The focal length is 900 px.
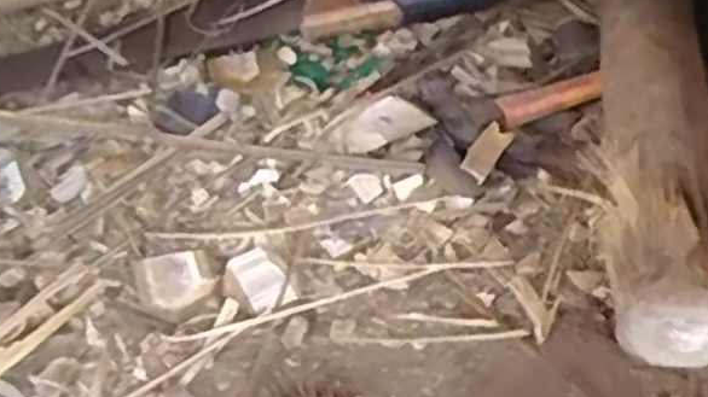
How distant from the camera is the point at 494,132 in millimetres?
543

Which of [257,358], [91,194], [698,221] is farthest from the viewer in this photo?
[91,194]

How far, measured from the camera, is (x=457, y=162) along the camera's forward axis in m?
0.54

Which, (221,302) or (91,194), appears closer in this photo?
(221,302)

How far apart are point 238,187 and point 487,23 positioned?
231 mm

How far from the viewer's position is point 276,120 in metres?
0.59

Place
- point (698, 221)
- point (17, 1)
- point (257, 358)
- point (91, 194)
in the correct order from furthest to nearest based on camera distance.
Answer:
point (17, 1)
point (91, 194)
point (257, 358)
point (698, 221)

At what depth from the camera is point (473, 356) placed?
455 millimetres

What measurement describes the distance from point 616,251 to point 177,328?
0.23 m

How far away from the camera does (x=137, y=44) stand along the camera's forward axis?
0.67m

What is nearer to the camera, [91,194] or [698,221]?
[698,221]

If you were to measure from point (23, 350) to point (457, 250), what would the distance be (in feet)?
0.75

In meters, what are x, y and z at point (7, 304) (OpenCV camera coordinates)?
(-0.180, 0.057, 0.515)

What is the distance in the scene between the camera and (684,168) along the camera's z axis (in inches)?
17.18

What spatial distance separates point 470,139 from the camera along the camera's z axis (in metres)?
0.55

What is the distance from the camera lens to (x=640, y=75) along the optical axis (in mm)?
494

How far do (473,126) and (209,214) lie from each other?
0.17 metres

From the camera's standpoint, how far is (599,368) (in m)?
0.44

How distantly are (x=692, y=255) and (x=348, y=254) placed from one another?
196 millimetres

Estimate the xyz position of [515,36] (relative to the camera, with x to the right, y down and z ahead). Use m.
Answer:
(0.119, -0.119, 0.653)

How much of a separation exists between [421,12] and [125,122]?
214 millimetres

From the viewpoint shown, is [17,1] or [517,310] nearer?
[517,310]

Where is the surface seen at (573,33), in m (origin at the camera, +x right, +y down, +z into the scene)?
(0.164, -0.124, 0.655)
